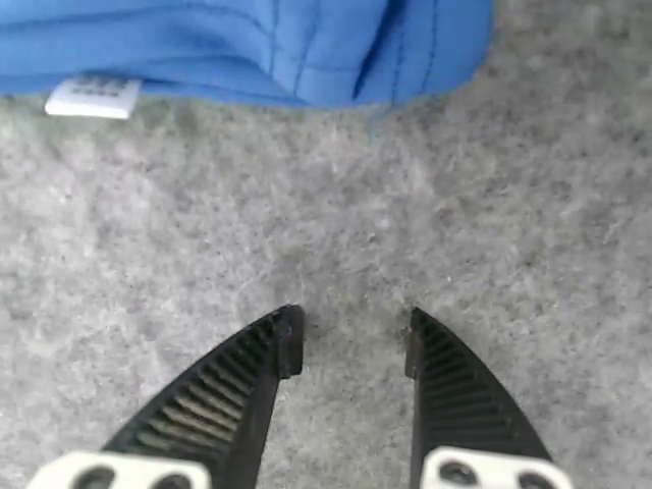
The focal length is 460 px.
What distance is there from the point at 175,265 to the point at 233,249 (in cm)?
1.5

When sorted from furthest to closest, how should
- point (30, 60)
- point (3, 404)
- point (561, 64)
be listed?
point (3, 404), point (561, 64), point (30, 60)

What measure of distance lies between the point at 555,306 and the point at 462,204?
3.8 cm

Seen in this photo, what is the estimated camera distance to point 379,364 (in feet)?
0.412

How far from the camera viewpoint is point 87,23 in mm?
82

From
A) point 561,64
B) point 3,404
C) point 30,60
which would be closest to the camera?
point 30,60

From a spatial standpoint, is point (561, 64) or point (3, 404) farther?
point (3, 404)

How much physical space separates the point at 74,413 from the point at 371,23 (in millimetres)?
125

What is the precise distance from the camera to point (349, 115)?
0.353ft

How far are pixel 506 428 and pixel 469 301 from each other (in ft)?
0.135

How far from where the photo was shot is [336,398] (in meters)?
0.128

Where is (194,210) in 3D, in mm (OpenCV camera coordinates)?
(-35, -8, 113)

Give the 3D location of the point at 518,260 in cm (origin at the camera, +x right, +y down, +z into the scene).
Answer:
(4.7, 0.4, 11.8)

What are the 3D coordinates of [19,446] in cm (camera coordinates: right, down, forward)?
(-9.0, 5.8, 13.0)

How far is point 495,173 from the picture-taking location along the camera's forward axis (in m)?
0.112

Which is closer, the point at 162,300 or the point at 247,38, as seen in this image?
the point at 247,38

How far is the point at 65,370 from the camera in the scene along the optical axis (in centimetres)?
12.4

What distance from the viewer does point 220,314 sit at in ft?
0.395

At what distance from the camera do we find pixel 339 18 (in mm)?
77

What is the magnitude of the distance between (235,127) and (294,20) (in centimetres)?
3.6

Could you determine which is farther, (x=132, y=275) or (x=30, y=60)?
(x=132, y=275)

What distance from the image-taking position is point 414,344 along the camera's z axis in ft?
0.367

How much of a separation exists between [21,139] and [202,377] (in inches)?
2.78
